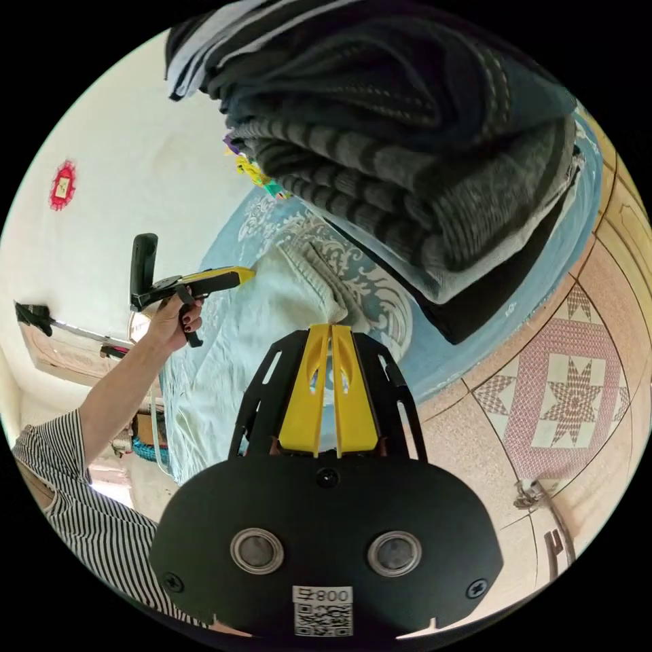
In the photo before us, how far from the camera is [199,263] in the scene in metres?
0.938

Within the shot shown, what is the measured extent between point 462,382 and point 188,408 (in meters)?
1.094

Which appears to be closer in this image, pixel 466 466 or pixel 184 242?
pixel 466 466

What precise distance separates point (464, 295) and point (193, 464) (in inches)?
35.76

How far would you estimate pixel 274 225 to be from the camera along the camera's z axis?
47.6 centimetres

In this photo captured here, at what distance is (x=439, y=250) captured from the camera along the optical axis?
6.7 cm

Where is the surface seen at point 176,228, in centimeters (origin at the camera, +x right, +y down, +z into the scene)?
(-75.3, -52.0, 70.6)

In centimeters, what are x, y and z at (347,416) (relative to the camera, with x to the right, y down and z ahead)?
(0.9, 3.2, 6.8)

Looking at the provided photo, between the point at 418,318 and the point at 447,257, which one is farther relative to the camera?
the point at 418,318

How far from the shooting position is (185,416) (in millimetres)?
582

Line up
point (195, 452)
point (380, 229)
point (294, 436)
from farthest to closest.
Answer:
1. point (195, 452)
2. point (380, 229)
3. point (294, 436)

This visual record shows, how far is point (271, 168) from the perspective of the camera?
11.0 cm

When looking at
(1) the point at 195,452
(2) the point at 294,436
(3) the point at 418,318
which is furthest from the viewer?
(1) the point at 195,452

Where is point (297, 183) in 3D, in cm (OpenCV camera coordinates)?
(-2.9, -15.3, 16.2)

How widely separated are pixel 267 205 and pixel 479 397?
42.82 inches

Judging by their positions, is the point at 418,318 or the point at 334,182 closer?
the point at 334,182

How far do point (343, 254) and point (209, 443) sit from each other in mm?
593

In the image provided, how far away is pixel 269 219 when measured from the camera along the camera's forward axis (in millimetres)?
504

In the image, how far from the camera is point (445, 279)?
8.8cm

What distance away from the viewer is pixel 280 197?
1.532 ft

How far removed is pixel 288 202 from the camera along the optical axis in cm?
46.1

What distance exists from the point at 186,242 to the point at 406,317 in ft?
3.662

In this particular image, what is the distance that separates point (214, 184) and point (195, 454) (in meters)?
1.127
